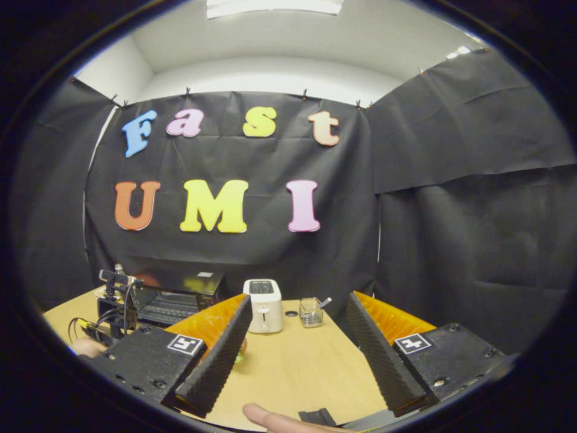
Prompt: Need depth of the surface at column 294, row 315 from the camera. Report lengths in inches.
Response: I'd say 31.0 in.

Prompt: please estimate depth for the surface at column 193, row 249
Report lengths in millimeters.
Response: 890 mm.

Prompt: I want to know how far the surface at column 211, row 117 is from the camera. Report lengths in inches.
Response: Close to 39.5 in.

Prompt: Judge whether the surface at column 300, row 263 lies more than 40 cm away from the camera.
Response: Yes.

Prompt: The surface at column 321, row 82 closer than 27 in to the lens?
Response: No.

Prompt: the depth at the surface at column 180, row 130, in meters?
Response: The surface at column 180, row 130 sits about 0.945 m away.

